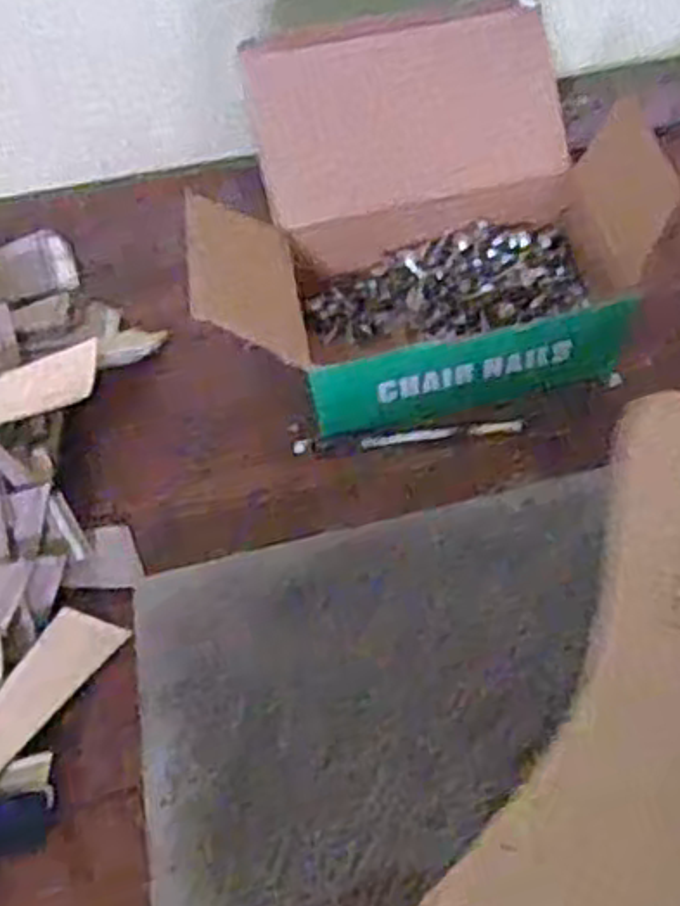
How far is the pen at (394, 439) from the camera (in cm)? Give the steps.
Opposite edges: (291, 448), (526, 427)
True size across the view ≈ 8.9 cm
Size in the image = sqrt((526 - 291)^2 + (448 - 427)^2) = 236 px
Focal length ≈ 1060 px
Depth = focal length * true size / size in the image = 1060 * 8.9 / 236 = 40.0 cm
